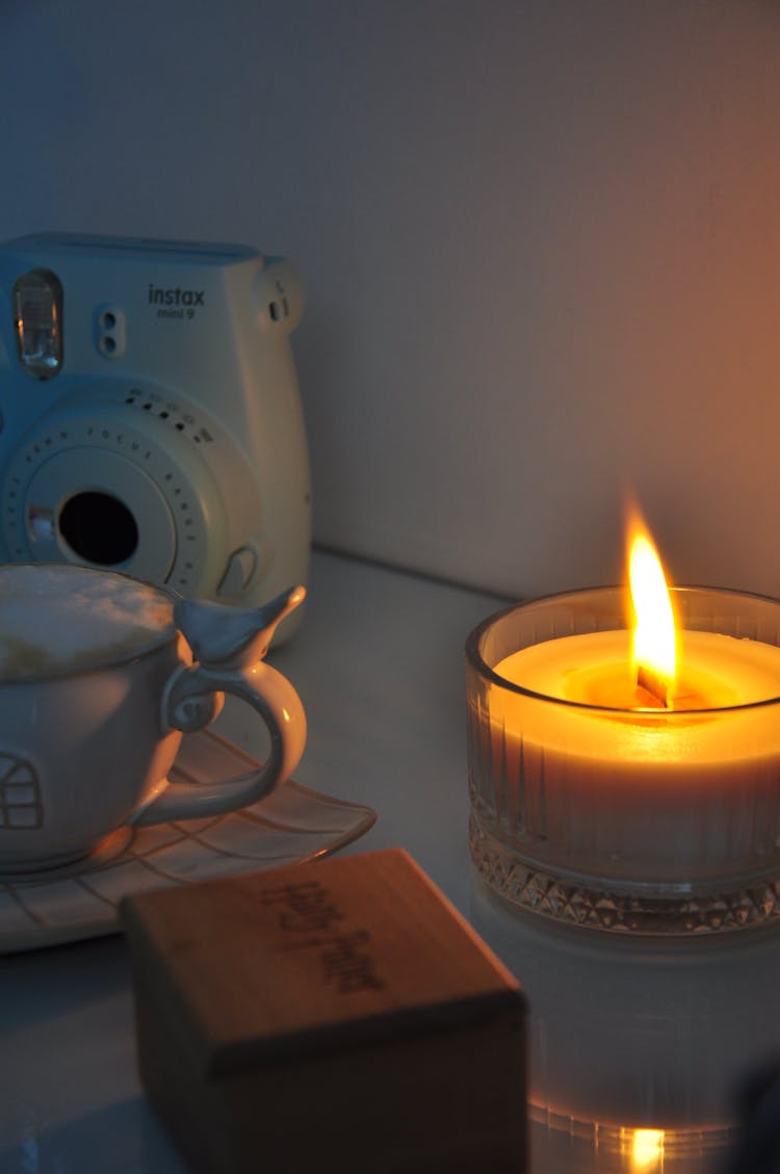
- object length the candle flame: 40 mm
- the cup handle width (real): 31 mm
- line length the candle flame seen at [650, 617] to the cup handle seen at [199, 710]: 97 mm
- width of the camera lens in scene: 22 mm
